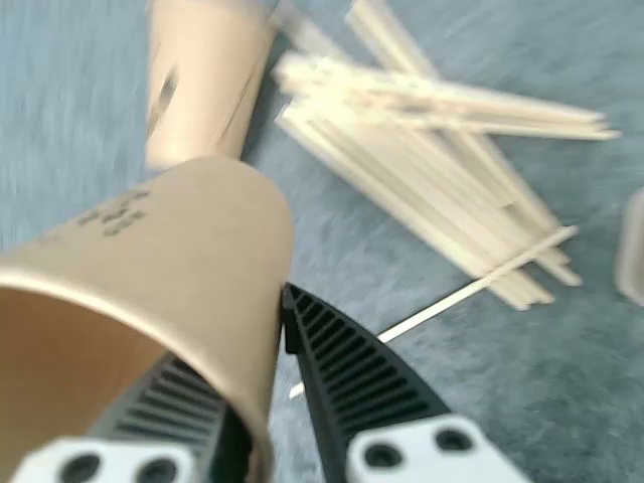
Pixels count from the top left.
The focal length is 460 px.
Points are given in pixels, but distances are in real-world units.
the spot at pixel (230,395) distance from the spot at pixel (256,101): 25 centimeters
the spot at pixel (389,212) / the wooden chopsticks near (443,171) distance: 4 centimeters
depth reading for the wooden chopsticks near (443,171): 29 centimeters
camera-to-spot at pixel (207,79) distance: 26 centimeters
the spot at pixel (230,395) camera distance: 8 centimeters
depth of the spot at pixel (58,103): 31 centimeters
